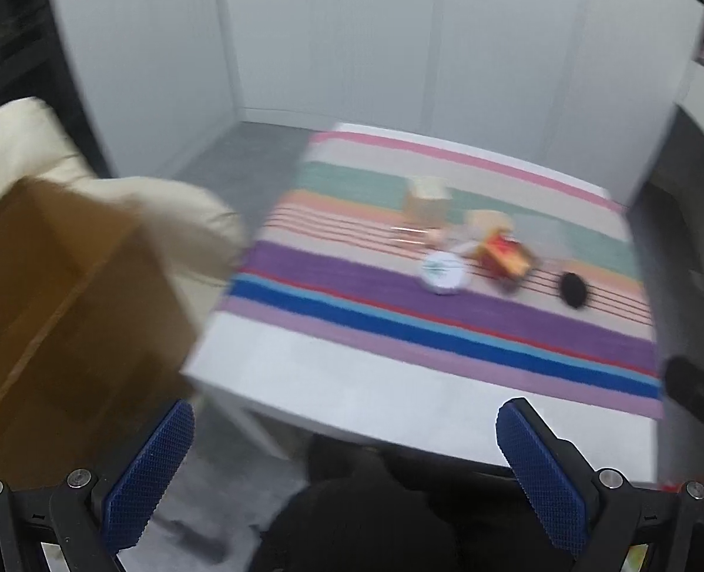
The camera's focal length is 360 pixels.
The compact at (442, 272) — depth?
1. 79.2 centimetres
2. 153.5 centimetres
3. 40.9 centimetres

3

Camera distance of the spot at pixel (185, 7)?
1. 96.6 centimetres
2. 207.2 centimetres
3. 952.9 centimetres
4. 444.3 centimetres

1

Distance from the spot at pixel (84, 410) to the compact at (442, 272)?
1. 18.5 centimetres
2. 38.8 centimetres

2

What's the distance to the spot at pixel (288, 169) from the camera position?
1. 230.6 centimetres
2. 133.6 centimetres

2

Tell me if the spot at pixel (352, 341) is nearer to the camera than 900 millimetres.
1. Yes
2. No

1

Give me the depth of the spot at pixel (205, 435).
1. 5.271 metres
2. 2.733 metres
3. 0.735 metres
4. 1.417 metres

3

